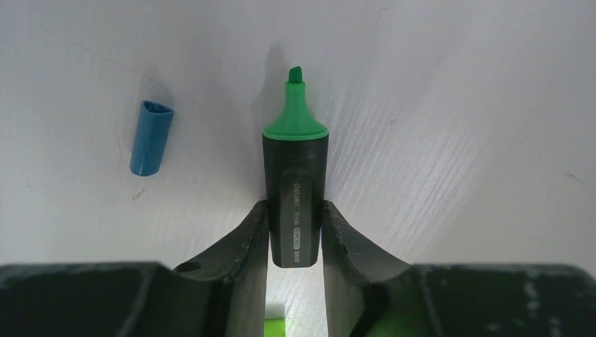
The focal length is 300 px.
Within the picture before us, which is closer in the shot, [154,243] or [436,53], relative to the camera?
[436,53]

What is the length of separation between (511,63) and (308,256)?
123 mm

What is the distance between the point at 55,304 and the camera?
31 millimetres

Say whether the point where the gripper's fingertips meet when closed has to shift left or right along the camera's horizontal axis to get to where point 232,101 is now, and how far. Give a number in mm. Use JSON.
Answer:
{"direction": "left", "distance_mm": 26}

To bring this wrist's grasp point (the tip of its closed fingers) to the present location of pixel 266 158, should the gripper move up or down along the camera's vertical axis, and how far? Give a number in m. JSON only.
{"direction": "up", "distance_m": 0.023}

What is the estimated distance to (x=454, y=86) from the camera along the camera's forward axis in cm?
12.7

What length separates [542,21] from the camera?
117 mm

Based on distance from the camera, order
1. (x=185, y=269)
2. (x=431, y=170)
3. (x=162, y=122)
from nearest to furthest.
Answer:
(x=185, y=269) < (x=162, y=122) < (x=431, y=170)

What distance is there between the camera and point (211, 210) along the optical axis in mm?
148

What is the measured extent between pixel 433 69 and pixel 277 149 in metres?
0.072

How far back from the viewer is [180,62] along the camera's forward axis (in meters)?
0.116

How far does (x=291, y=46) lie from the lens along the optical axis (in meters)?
0.116

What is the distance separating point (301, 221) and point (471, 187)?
3.46 inches

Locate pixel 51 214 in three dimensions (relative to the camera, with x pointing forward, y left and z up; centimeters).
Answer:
(14.4, 12.0, -2.2)

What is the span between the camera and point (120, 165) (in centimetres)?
13.4

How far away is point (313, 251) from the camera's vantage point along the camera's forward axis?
0.148 metres

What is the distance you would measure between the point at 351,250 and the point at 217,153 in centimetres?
7.7

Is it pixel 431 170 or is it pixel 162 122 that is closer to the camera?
pixel 162 122

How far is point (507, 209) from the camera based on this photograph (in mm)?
160

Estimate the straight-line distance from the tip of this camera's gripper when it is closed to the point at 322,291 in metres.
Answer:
0.064

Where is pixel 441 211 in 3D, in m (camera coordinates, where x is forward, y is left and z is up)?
(0.157, -0.074, -0.022)

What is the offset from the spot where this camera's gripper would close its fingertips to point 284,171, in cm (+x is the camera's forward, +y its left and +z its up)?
(-2.5, 0.5, 1.7)

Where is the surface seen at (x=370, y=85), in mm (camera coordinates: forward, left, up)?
(125, -29, 35)

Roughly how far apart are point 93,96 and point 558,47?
18.9 cm

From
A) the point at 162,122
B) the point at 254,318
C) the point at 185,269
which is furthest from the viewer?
the point at 162,122

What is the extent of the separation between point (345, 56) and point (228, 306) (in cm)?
9.8

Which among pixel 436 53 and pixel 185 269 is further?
pixel 436 53
